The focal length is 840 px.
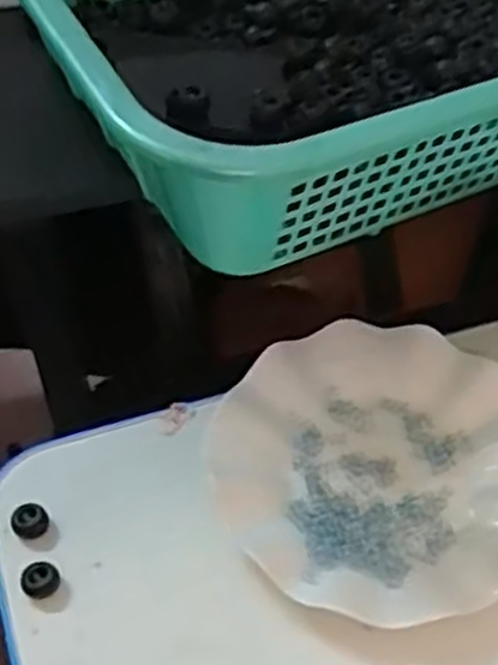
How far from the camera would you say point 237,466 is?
451 millimetres

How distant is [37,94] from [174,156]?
256 mm

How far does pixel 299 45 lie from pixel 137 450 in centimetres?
25.5

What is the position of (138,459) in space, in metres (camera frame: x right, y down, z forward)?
(-0.059, 0.070, 0.465)

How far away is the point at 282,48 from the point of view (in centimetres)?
51.3

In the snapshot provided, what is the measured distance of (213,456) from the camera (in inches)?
17.92

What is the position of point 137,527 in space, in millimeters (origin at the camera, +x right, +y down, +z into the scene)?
(-57, 102, 439)

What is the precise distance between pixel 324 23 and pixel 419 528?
304 mm

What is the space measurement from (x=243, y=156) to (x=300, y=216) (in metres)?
0.065

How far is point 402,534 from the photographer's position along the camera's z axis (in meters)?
0.432

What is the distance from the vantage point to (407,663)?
15.55 inches

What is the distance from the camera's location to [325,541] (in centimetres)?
42.3

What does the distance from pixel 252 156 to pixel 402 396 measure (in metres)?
0.213

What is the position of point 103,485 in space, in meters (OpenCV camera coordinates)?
(-0.077, 0.083, 0.457)

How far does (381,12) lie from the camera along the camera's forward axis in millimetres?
542

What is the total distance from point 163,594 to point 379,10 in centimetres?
37.7

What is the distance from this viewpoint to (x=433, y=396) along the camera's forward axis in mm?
489

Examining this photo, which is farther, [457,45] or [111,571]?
[457,45]

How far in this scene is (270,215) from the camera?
37.1 cm
